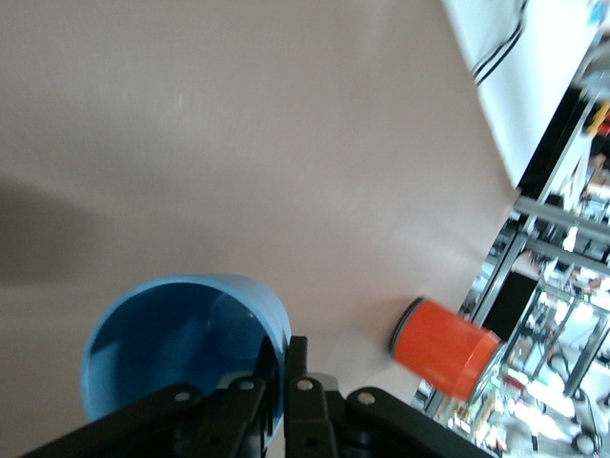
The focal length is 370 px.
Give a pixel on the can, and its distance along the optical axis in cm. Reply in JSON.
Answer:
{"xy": [443, 347], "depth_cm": 78.8}

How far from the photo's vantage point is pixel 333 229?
50.7 centimetres

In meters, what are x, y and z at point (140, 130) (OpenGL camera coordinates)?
(-0.123, 0.075, -0.270)

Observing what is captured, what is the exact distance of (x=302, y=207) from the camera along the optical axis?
1.449 ft

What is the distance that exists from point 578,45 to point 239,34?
1075 millimetres

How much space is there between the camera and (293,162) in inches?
15.71

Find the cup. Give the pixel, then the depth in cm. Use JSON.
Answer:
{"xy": [182, 353], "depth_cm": 19.6}

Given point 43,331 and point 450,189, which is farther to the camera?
point 450,189

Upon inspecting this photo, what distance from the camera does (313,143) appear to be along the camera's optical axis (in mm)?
410

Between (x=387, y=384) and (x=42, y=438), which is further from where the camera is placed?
(x=387, y=384)

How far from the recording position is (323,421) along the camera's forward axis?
0.095 meters

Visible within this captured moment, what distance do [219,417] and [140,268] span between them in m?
0.248

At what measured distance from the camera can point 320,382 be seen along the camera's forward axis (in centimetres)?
13.3

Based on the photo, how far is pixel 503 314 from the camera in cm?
176.5

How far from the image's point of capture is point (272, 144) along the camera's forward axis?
367 mm

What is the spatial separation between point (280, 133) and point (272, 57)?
70mm

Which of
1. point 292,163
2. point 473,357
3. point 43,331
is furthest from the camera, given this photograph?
point 473,357

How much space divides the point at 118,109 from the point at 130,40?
0.148 ft

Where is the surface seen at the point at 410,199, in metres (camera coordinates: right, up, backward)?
(0.180, 0.058, -0.650)
